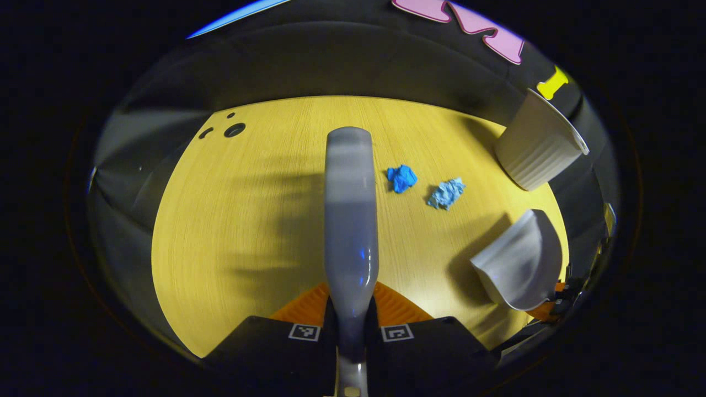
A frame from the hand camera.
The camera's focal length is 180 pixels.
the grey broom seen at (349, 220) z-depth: 10.7 centimeters
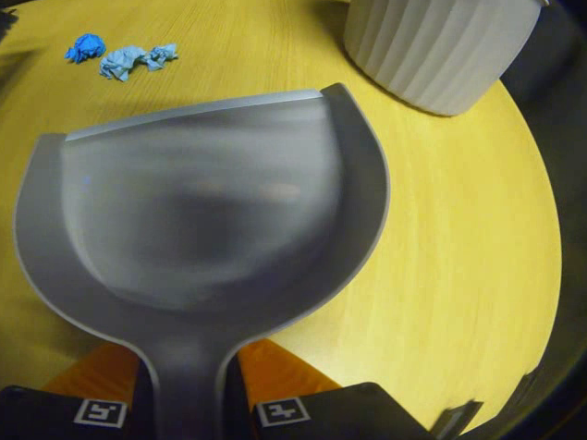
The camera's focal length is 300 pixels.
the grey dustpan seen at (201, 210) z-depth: 15.1 centimeters
